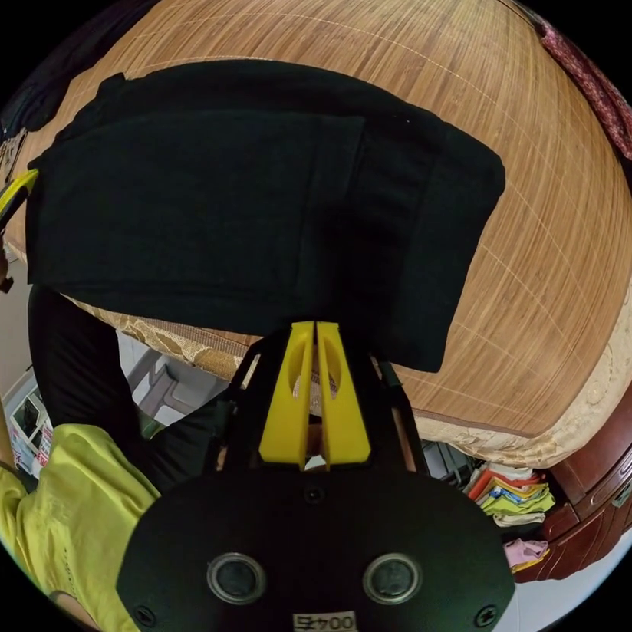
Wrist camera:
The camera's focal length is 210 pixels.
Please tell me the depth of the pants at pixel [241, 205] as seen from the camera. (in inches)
That's 6.5 inches.
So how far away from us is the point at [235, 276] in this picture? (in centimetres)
19.4 centimetres.
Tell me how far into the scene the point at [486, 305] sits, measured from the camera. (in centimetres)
21.7 centimetres from the camera.
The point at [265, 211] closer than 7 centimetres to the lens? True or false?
false
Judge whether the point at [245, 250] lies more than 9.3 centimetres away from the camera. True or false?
true
